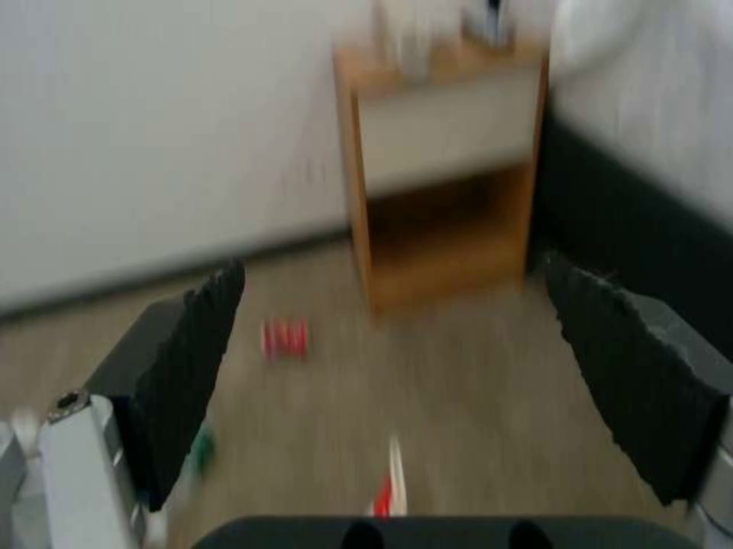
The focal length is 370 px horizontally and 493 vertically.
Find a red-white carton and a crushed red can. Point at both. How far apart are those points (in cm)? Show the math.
Red-white carton: pixel (389, 489), depth ≈ 61.4 cm
Crushed red can: pixel (284, 339), depth ≈ 88.0 cm
Difference in the image plane ≈ 27.7 cm
Depth difference = 88.0 − 61.4 = 26.6 cm
Total distance = √(difference in the image plane² + depth difference²) = √(27.7² + 26.6²) = 38.4 cm
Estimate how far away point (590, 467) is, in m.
0.65
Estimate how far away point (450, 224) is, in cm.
102.4
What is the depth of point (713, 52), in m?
0.45
